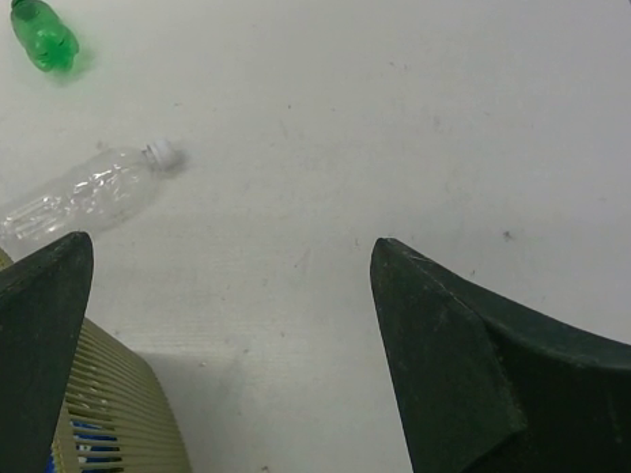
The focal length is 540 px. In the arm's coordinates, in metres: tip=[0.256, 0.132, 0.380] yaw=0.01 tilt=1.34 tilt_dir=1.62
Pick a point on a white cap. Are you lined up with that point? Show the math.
White cap: at (161, 151)
Going straight down, the gripper lands at: (310, 386)
Offset right in the image ≈ -0.143 m
Offset up in the image ≈ 0.234 m
Image right, in the arm's axes = (cos(yaw), sin(yaw)) = (cos(0.01), sin(0.01)) = (1.000, 0.010)
Image up, in the arm's axes = (-sin(yaw), cos(yaw)) = (-0.010, 1.000)
Move = offset right * image right + offset up * image up = -0.143 * (1.000, 0.010) + 0.234 * (-0.010, 1.000) = (-0.145, 0.233) m
Target = tip + move = (0.256, 0.132) + (-0.145, 0.233) = (0.111, 0.365) m
Length of the move = sqrt((-0.145)^2 + 0.233^2) = 0.274 m
Lined up (within 0.02 m)? 0.274 >= 0.02, so no
